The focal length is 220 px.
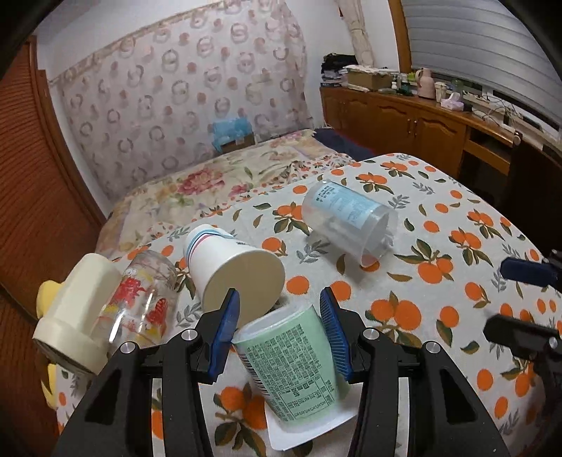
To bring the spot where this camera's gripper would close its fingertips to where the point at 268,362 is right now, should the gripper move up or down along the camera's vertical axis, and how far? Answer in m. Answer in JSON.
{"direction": "down", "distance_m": 0.019}

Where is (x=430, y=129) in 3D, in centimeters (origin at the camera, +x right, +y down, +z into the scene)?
(91.2, -67.1, 95.9)

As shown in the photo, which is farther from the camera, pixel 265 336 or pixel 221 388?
pixel 221 388

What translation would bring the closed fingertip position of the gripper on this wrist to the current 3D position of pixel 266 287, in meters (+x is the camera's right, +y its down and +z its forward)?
(-0.011, 0.003, 0.034)

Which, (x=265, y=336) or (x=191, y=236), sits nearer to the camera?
(x=265, y=336)

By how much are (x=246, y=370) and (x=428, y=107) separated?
1.473 meters

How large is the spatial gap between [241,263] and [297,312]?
61 millimetres

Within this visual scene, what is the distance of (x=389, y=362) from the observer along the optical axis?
0.060 metres

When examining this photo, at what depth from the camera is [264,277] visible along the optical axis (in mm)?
159

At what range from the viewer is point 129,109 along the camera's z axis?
4.211ft

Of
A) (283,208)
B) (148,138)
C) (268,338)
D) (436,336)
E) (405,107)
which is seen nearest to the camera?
(268,338)

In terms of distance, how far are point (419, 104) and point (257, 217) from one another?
1367mm

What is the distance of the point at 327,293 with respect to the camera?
0.112 meters

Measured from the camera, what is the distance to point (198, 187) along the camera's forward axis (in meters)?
1.017

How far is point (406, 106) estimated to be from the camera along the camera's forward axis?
3.412 feet

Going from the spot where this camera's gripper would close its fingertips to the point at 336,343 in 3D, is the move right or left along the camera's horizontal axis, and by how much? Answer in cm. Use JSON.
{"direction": "right", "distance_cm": 2.4}

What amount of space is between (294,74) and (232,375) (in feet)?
7.289

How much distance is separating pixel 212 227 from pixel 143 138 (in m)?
1.966

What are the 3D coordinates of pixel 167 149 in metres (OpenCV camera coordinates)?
(-1.038, -0.824, 1.666)

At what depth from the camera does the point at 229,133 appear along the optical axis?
5.466 ft

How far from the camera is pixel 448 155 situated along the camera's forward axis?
3.034 ft

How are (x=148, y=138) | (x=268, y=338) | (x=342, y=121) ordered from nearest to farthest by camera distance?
(x=268, y=338), (x=148, y=138), (x=342, y=121)

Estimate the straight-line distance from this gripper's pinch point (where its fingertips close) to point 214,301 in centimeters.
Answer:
4.6

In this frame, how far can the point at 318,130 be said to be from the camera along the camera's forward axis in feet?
4.280

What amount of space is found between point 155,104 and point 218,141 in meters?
0.712

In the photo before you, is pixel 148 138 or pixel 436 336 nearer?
pixel 436 336

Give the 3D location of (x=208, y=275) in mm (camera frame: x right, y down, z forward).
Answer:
(-47, 24, 134)
